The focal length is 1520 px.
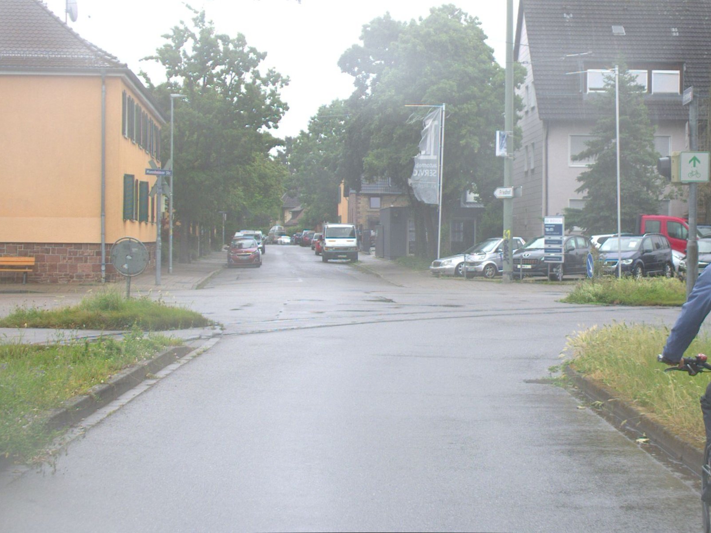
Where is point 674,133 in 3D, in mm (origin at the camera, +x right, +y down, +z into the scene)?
(14466, -6017, 68819)

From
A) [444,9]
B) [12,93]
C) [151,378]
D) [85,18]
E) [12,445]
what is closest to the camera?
[12,445]

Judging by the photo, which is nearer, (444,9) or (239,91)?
(444,9)

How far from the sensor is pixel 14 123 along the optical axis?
4801 cm

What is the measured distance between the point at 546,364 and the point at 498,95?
4598cm

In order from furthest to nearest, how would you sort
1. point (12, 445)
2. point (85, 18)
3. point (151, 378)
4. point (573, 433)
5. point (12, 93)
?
point (85, 18) → point (12, 93) → point (151, 378) → point (573, 433) → point (12, 445)

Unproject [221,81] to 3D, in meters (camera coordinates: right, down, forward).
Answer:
(-6.58, -9.02, 74.72)

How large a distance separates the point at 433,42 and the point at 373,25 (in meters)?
6.60

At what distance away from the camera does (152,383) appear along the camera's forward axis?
15397 mm

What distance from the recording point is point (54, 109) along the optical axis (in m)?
48.1

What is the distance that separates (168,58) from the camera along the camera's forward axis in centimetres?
7579

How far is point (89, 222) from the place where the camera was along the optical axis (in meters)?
48.2

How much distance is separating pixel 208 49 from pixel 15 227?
28.3 m

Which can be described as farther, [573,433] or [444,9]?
[444,9]

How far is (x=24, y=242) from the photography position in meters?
48.2

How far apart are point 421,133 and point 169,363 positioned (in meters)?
50.0

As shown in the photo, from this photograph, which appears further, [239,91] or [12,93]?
[239,91]

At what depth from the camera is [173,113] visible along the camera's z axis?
6355 centimetres

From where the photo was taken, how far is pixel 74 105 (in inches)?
1893

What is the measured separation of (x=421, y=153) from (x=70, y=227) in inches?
837

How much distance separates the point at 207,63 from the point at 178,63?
6.41ft

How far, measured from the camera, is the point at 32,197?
4809cm

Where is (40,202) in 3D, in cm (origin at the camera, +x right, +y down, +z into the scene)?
(-993, -200, 4808)
